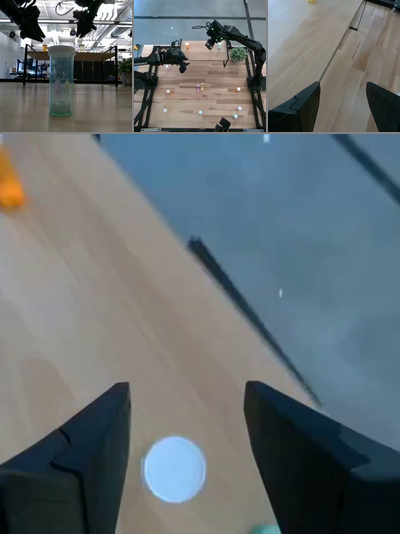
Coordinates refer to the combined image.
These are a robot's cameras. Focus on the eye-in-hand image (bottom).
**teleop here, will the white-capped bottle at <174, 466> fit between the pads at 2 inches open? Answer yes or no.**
Yes

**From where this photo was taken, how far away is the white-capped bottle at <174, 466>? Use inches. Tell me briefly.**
Around 5.9 inches.

